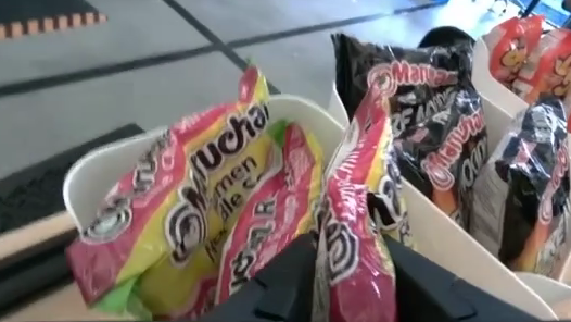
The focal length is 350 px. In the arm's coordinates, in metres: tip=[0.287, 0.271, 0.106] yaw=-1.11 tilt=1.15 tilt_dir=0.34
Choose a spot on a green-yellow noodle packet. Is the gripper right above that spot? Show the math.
Green-yellow noodle packet: at (353, 246)
Where the gripper would land: (342, 251)
Gap right in the picture ≈ -0.008 m (as if seen from straight overhead; perspective puts the point's pixel right of the landing spot)
Gap up in the picture ≈ -0.019 m
Picture right, in the arm's axes = (cos(yaw), sin(yaw)) = (cos(-1.11), sin(-1.11)) = (0.445, -0.896)
Picture up, in the arm's axes = (-sin(yaw), cos(yaw)) = (0.896, 0.445)
Move = gap right × picture right + gap up × picture up = -0.008 × (0.445, -0.896) + (-0.019) × (0.896, 0.445) = (-0.021, -0.001) m
Target = tip + move = (0.287, 0.271) + (-0.021, -0.001) = (0.266, 0.270) m
Distance to move = √((-0.021)² + (-0.001)²) = 0.021 m
Lined up (within 0.02 m)? 0.021 ≥ 0.02, so no
